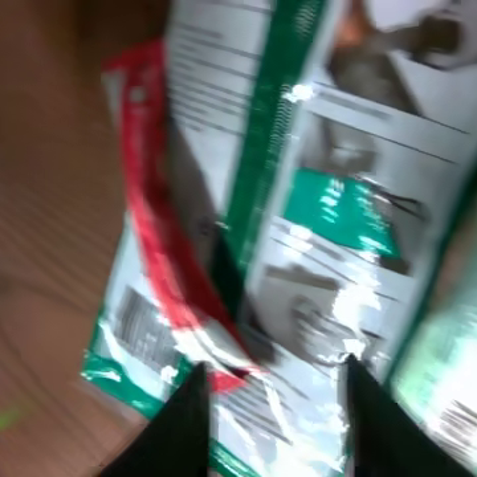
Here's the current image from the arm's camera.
Q: how far is the hand from the barcode at <142, 330> at the finger tips
(a) 12 cm
(b) 23 cm
(c) 44 cm
A: a
